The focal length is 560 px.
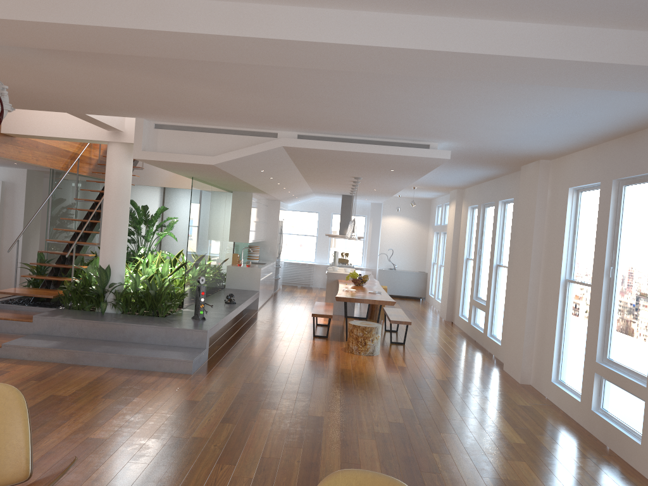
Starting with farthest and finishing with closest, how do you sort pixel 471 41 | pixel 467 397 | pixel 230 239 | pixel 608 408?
pixel 230 239 > pixel 467 397 > pixel 608 408 > pixel 471 41

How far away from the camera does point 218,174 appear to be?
7.34m

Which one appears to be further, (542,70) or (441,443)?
(441,443)

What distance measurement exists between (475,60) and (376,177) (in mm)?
5607

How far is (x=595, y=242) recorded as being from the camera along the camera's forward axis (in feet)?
17.6

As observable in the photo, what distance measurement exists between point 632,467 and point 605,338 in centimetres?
117

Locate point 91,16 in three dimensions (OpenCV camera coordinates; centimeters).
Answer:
(-121, -117, 291)

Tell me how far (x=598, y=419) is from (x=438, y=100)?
3.19 metres

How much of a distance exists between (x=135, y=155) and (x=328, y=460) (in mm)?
3831

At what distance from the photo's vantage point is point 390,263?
1540 centimetres

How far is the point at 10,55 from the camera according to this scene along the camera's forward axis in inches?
155

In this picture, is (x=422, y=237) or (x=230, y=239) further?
(x=422, y=237)

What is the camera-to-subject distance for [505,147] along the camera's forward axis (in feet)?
19.8

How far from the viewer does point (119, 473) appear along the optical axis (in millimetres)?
3602

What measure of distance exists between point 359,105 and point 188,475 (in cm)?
304

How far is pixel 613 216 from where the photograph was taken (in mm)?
5133

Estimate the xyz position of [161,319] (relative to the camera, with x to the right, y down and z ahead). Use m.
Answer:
(-2.05, 0.97, 7.05)

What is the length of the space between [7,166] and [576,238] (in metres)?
9.62

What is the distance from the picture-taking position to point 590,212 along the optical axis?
579 centimetres

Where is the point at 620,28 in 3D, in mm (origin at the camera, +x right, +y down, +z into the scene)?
(1497, -1082, 2834)

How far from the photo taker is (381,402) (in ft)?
18.3

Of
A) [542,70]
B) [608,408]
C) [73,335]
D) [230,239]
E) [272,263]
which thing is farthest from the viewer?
[272,263]

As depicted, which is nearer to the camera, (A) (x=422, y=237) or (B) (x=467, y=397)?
(B) (x=467, y=397)
